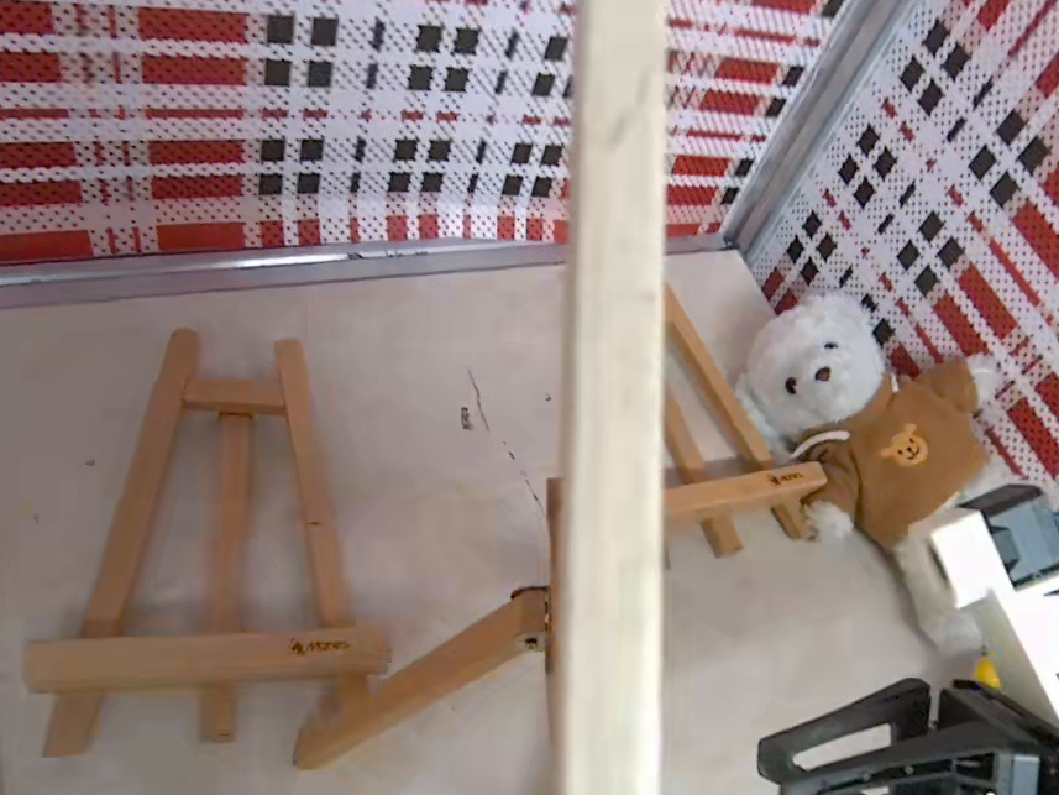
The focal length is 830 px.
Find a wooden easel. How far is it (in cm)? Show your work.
Location: (340, 652)
Edge pixels: (141, 426), (228, 741)
Span in pixels = √((228 - 141)² + (741 - 426)²) = 327 px
Physical span ≈ 20.2 cm
Distance = focal length · physical span / span in pixels = 830 · 20.2 / 327 = 51.3 cm
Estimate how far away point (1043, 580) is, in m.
0.314
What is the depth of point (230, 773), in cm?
48.9
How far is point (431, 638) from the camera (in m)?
0.574
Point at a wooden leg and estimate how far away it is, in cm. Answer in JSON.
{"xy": [142, 492], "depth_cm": 53.0}
